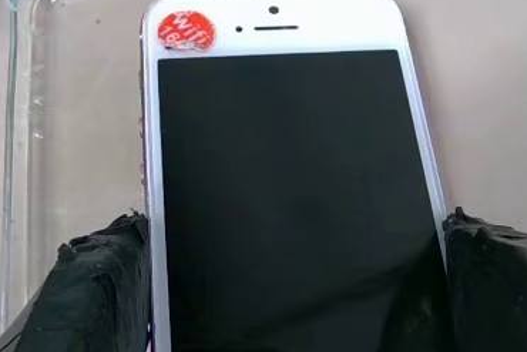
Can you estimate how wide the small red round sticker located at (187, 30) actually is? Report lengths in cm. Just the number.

1.2

